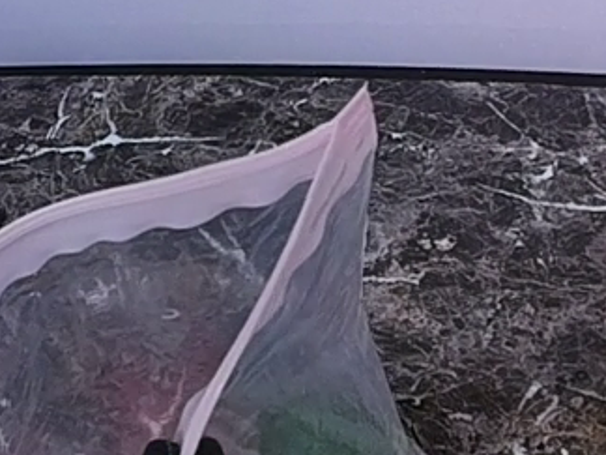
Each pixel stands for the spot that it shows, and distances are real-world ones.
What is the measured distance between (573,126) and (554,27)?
9.3 cm

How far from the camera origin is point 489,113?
53.6 centimetres

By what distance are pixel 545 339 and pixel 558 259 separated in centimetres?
6.5

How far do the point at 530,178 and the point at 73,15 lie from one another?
462 mm

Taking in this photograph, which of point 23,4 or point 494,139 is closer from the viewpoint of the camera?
point 494,139

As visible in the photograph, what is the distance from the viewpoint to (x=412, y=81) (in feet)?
1.856

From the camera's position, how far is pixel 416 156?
1.702ft

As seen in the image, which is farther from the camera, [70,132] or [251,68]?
[251,68]

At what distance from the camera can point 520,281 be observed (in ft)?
1.472

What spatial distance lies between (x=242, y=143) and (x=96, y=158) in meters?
0.135

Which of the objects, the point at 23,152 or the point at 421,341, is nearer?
the point at 421,341

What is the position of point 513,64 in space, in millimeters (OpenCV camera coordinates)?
(204, -147, 577)

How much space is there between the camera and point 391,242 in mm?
480

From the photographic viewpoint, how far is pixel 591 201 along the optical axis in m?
0.478

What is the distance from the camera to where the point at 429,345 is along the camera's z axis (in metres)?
0.432

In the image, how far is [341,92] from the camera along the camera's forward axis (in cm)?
56.6

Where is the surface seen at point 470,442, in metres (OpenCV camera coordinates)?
(0.110, 0.138, 0.391)
